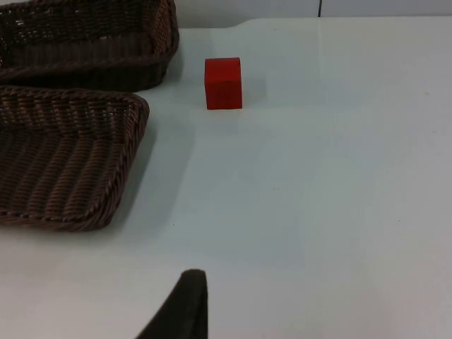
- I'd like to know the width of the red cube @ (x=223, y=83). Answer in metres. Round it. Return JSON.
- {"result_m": 0.05}
